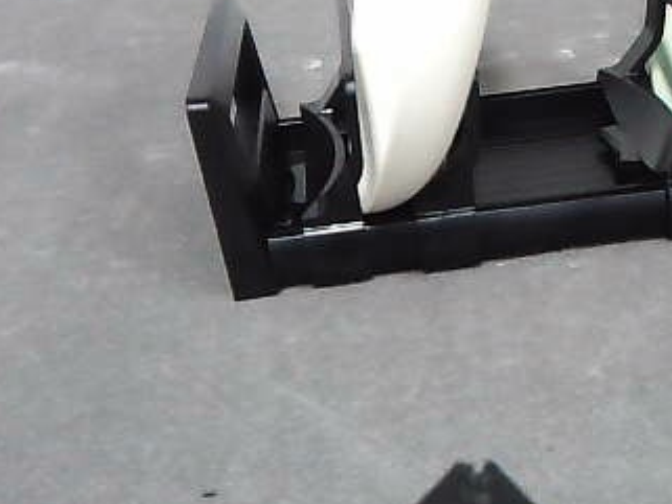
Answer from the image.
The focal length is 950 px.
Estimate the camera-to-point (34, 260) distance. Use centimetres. 41.2 centimeters.
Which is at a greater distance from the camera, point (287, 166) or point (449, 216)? Point (287, 166).
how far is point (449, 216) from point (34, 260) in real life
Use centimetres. 17.4 centimeters.
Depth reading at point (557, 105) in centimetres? 44.0 centimeters.
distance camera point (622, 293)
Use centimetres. 33.3 centimeters.
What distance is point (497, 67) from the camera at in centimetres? 53.5 centimeters.
